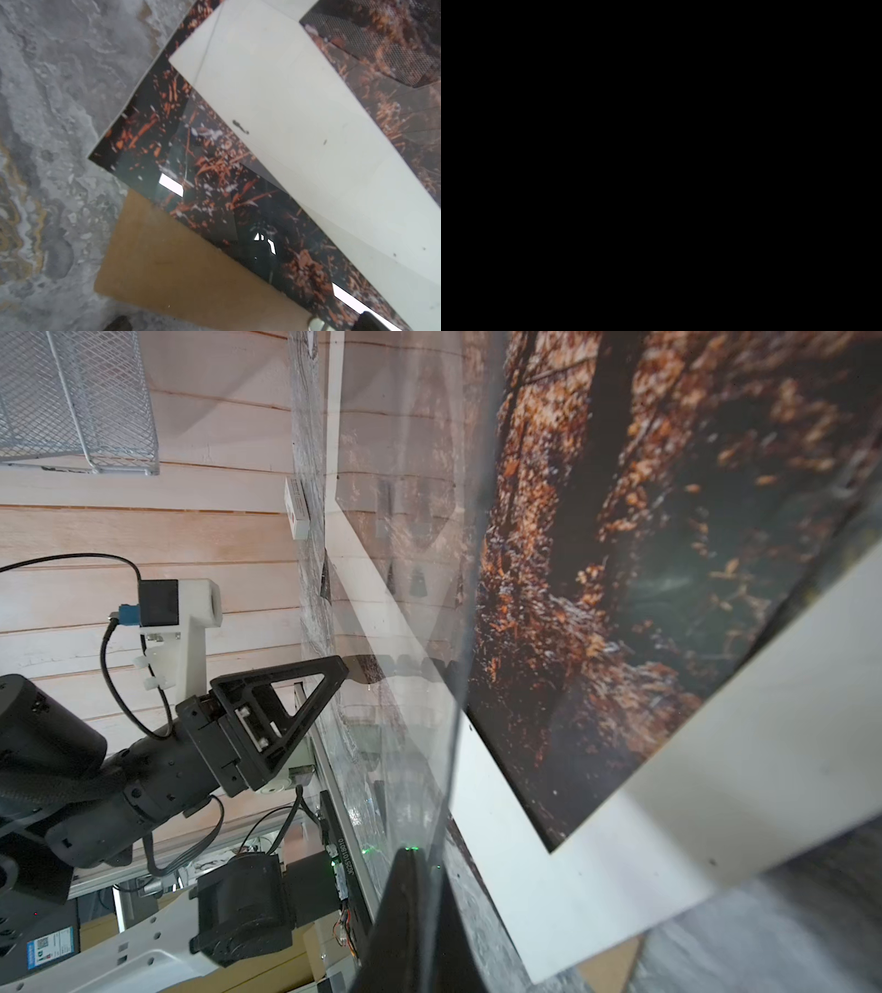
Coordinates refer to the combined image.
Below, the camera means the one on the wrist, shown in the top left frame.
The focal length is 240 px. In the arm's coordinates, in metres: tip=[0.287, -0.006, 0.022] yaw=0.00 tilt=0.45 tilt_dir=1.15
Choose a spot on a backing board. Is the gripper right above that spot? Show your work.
Backing board: pixel (168, 267)
Where the gripper would land: (235, 311)
Gap right in the image: about -0.029 m
Gap up in the image: about 0.021 m
Image right, in the arm's axes = (cos(yaw), sin(yaw)) = (cos(0.00), sin(0.00)) = (1.000, 0.000)
Image up, in the arm's axes = (-sin(yaw), cos(yaw)) = (0.000, 1.000)
Move = gap right * image right + gap up * image up = -0.029 * (1.000, 0.000) + 0.021 * (0.000, 1.000) = (-0.029, 0.021) m
New position = tip + move = (0.287, -0.006) + (-0.029, 0.021) = (0.258, 0.015) m
Distance to move = sqrt((-0.029)^2 + 0.021^2) = 0.036 m
Lined up (within 0.02 m)? 0.036 >= 0.02, so no
